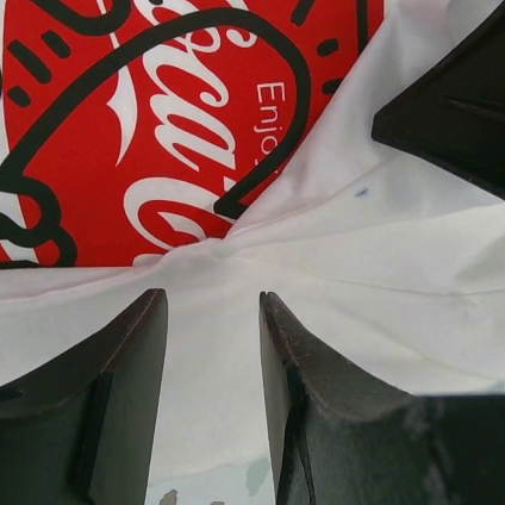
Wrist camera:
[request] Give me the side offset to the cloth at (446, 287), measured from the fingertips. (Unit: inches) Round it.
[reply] Right 5 inches.
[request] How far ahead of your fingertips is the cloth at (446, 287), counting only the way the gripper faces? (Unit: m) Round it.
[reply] ~0.06 metres.
